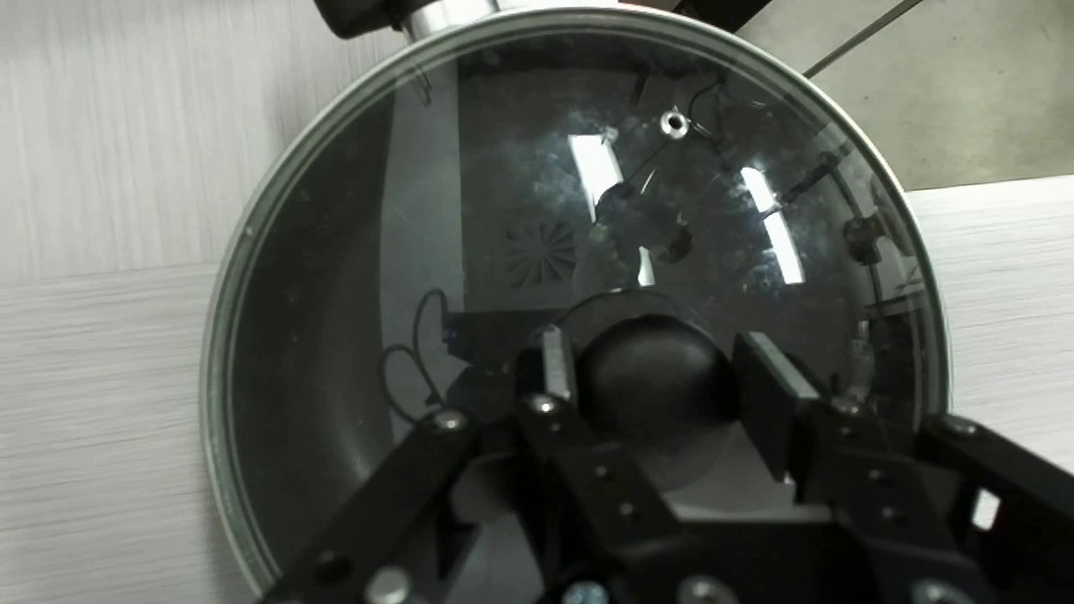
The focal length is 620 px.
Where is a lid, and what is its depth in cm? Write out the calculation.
Location: (583, 153)
Endpoints: (207, 341), (891, 177)
Span in the image = sqrt((891 - 207)**2 + (341 - 177)**2) = 703 px
True span ~ 23.7 cm
Distance from the camera = focal length * true span / span in the image = 620 * 23.7 / 703 = 20.9 cm
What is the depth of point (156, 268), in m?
0.294
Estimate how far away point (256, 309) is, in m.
0.201
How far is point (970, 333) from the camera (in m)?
0.353
